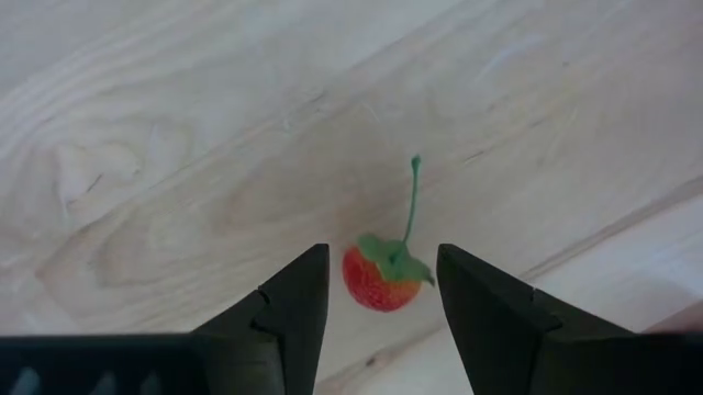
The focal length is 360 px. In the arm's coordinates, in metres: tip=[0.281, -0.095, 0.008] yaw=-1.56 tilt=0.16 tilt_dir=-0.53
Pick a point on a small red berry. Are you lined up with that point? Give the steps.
Small red berry: at (376, 279)
Spot straight below the gripper: (379, 244)
Error right in the image ≈ -0.001 m
Error up in the image ≈ -0.012 m
Image right, in the arm's axes = (cos(yaw), sin(yaw)) = (cos(-1.56), sin(-1.56)) = (0.011, -1.000)
Image up, in the arm's axes = (-sin(yaw), cos(yaw)) = (1.000, 0.011)
Move = error right · image right + error up · image up = -0.001 · (0.011, -1.000) + (-0.012) · (1.000, 0.011) = (-0.012, 0.001) m
Goal = tip + move = (0.281, -0.095) + (-0.012, 0.001) = (0.269, -0.094) m
Distance to move = √((-0.012)² + 0.001²) = 0.012 m
Lined up (within 0.02 m)? 0.012 < 0.02, so yes
